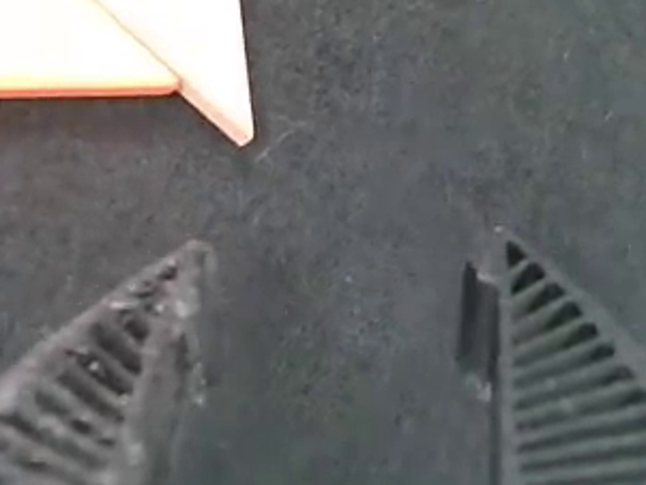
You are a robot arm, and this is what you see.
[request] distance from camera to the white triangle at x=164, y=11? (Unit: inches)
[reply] around 5.9 inches
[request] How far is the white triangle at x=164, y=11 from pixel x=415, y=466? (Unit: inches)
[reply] around 3.3 inches
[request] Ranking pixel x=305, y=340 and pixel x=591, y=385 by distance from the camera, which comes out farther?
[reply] pixel x=305, y=340
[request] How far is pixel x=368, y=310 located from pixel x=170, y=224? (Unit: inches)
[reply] around 1.4 inches
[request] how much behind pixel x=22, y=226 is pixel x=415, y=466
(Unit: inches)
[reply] around 0.9 inches
